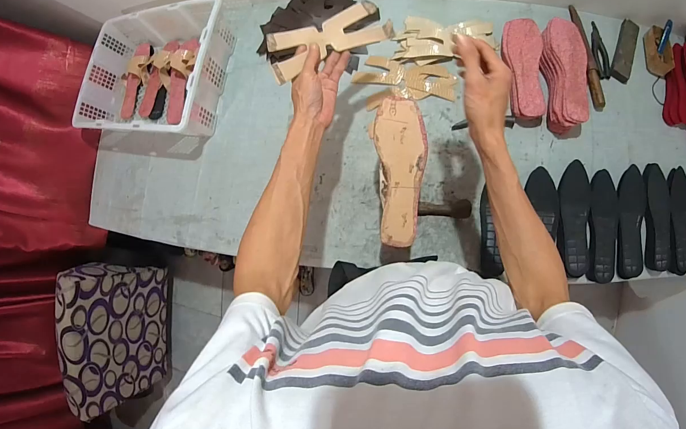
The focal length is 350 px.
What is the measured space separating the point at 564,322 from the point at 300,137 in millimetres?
411

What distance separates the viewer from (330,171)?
0.762 m

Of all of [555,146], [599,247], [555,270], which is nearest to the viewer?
[555,270]

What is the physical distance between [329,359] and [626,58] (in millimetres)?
900

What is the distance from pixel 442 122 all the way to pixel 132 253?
1.774 metres

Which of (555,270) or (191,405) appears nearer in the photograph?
(191,405)

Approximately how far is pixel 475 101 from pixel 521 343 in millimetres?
277

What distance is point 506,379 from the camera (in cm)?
19.8

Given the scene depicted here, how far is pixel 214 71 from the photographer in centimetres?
76.4

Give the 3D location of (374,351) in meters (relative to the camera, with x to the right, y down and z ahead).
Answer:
(0.022, 0.100, 0.240)

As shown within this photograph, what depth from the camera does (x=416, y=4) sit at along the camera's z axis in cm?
73.9

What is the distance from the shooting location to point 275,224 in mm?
434

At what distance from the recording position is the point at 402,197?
550mm

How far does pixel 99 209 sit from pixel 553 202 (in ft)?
3.986

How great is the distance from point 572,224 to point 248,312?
63.2 cm

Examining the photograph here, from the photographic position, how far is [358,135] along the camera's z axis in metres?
0.759

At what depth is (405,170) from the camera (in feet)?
1.775

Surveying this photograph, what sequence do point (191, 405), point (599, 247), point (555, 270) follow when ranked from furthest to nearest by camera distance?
point (599, 247), point (555, 270), point (191, 405)

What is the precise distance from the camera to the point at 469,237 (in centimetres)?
68.8

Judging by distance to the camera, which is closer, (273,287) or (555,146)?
(273,287)

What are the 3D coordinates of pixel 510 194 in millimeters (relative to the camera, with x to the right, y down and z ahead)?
(202, -20, 389)

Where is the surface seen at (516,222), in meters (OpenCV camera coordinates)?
(0.211, 0.014, 0.389)
